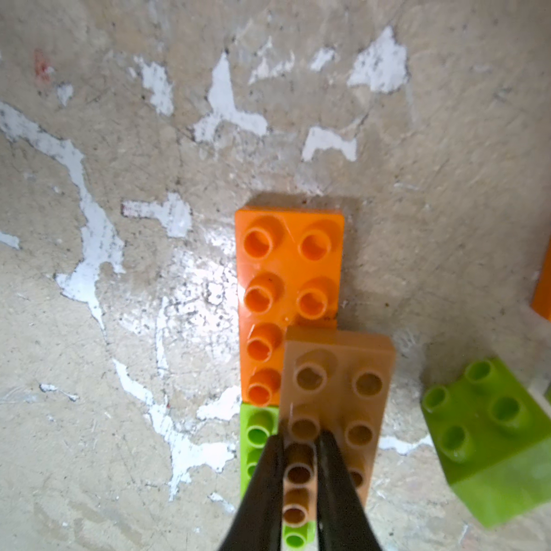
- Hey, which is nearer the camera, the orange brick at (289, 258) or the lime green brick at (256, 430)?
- the orange brick
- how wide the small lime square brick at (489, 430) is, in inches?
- around 1.2 inches
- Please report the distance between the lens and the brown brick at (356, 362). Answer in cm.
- around 8.8 centimeters
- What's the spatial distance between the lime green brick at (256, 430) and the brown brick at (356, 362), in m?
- around 0.050 meters
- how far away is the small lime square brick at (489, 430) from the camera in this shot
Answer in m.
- around 0.087 meters
